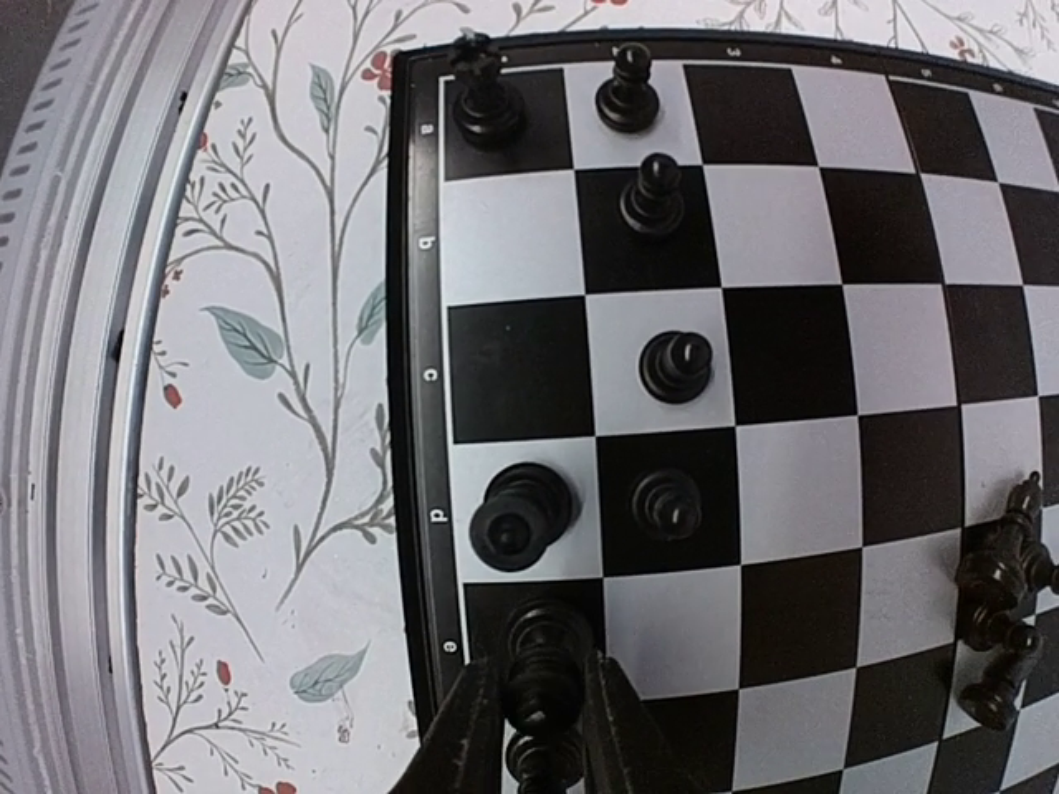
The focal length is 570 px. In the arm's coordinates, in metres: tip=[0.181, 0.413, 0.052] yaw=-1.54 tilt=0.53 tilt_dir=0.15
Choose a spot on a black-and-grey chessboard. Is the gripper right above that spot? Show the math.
Black-and-grey chessboard: at (862, 257)
Going straight down, the gripper lands at: (540, 682)
Offset right in the image ≈ 0.081 m
Offset up in the image ≈ 0.086 m
Image right, in the arm's axes = (cos(yaw), sin(yaw)) = (cos(-1.54), sin(-1.54)) = (0.031, -1.000)
Image up, in the arm's axes = (-sin(yaw), cos(yaw)) = (1.000, 0.031)
Move = offset right × image right + offset up × image up = 0.081 × (0.031, -1.000) + 0.086 × (1.000, 0.031) = (0.089, -0.078) m
Goal = tip + move = (0.181, 0.413) + (0.089, -0.078) = (0.270, 0.335) m
Distance to move = √(0.089² + (-0.078)²) = 0.118 m
Lined up (within 0.02 m)? 0.118 ≥ 0.02, so no
